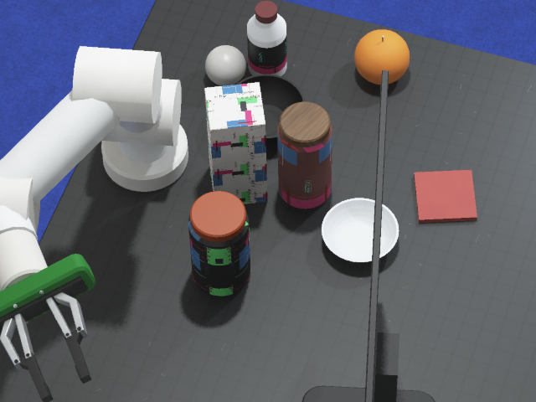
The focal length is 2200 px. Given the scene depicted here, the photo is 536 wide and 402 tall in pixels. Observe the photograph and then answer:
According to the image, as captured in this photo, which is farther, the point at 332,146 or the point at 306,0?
the point at 306,0

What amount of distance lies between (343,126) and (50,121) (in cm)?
52.5

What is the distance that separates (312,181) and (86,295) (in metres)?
0.33

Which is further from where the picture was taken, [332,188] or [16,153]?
[332,188]

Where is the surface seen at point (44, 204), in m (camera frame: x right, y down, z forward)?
(-0.412, 0.007, 4.055)

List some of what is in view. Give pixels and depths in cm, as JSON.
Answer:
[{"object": "bottle", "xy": [266, 41], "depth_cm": 299.3}, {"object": "box", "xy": [237, 141], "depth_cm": 282.7}]

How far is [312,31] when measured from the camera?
3113mm

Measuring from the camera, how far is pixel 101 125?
264.5 cm

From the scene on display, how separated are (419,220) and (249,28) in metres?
0.35

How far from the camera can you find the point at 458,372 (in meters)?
2.79

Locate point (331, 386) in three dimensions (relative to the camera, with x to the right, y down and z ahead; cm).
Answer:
(8.0, 23.4, 277.4)

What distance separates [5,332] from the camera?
8.286 ft

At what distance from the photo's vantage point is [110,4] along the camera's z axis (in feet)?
14.19

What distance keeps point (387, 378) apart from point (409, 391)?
0.974 feet

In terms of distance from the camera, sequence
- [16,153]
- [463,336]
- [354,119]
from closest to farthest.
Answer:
[16,153], [463,336], [354,119]

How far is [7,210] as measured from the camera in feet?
8.53

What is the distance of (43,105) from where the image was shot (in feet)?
13.73

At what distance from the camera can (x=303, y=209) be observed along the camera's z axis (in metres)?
2.94
